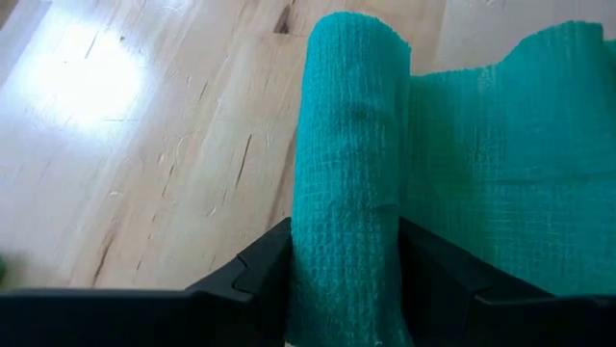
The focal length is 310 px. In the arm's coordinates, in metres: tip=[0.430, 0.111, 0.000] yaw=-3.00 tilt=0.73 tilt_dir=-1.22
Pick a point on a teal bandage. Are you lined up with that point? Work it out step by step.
Teal bandage: pixel (351, 173)
Spot straight below the gripper: (338, 230)
Error right in the image ≈ 0.007 m
Error up in the image ≈ 0.010 m
Image right, in the arm's axes = (cos(yaw), sin(yaw)) = (cos(-3.00), sin(-3.00)) = (-0.990, -0.141)
Image up, in the arm's axes = (-sin(yaw), cos(yaw)) = (0.141, -0.990)
Move = error right × image right + error up × image up = 0.007 × (-0.990, -0.141) + 0.010 × (0.141, -0.990) = (-0.006, -0.011) m
Target = tip + move = (0.430, 0.111) + (-0.006, -0.011) = (0.424, 0.100) m
Distance to move = √((-0.006)² + (-0.011)²) = 0.013 m
Lined up (within 0.02 m)? 0.013 < 0.02, so yes
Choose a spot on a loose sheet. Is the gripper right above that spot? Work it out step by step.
Loose sheet: pixel (521, 165)
Spot straight below the gripper: (338, 230)
Error right in the image ≈ 0.063 m
Error up in the image ≈ 0.020 m
Image right, in the arm's axes = (cos(yaw), sin(yaw)) = (cos(-3.00), sin(-3.00)) = (-0.990, -0.141)
Image up, in the arm's axes = (-sin(yaw), cos(yaw)) = (0.141, -0.990)
Move = error right × image right + error up × image up = 0.063 × (-0.990, -0.141) + 0.020 × (0.141, -0.990) = (-0.060, -0.029) m
Target = tip + move = (0.430, 0.111) + (-0.060, -0.029) = (0.370, 0.082) m
Distance to move = √((-0.060)² + (-0.029)²) = 0.067 m
Lined up (within 0.02 m)? 0.067 ≥ 0.02, so no
